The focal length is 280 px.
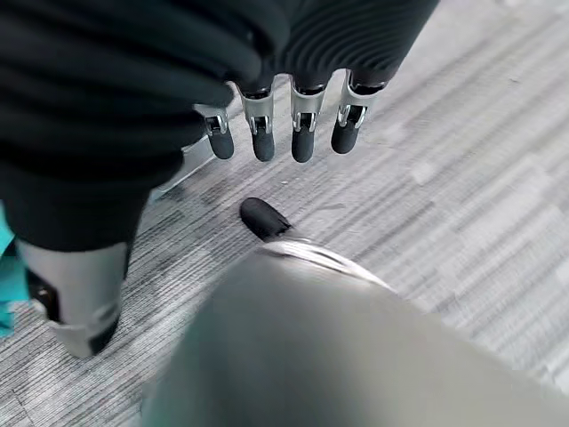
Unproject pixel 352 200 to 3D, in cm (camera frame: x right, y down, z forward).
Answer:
(16.7, -5.3, 56.7)

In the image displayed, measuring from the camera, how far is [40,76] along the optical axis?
7.5 centimetres

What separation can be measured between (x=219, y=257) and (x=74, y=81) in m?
0.472

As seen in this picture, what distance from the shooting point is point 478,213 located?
58.1 centimetres

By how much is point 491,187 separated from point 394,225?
0.747 feet

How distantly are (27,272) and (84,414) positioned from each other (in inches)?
22.09

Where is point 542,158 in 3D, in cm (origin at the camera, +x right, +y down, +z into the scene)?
(58.8, -14.6, 59.8)

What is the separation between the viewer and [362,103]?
0.119m

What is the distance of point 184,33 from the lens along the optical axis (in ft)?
0.243

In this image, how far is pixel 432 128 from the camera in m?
0.592

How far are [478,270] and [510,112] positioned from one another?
0.353m

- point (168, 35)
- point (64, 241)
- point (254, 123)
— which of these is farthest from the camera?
point (254, 123)

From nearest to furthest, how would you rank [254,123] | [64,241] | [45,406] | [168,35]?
[168,35] < [64,241] < [254,123] < [45,406]

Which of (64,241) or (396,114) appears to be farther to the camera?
(396,114)

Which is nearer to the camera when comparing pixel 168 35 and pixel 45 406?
pixel 168 35

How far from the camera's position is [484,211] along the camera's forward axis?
58.2cm

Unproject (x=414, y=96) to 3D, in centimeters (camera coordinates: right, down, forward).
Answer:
(30.7, -27.6, 59.6)

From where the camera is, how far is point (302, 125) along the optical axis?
148 mm

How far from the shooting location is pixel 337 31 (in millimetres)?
73

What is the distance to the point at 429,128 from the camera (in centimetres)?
59.2

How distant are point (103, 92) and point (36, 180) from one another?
1.42 inches

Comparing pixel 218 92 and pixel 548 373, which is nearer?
pixel 218 92

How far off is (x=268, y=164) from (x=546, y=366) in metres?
0.699
